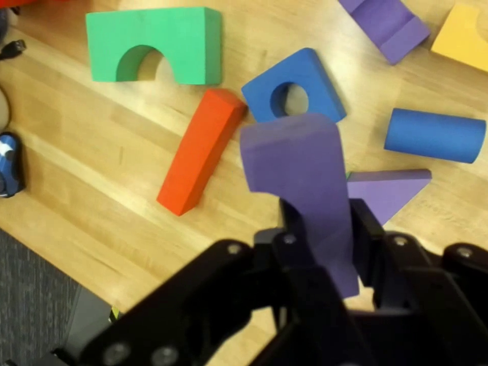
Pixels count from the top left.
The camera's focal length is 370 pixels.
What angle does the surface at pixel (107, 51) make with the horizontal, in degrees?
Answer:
1 degree.
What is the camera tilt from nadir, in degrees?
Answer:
28 degrees.
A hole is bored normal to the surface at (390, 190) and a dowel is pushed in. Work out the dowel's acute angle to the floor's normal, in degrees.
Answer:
10 degrees.
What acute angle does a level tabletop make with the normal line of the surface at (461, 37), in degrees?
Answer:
83 degrees.
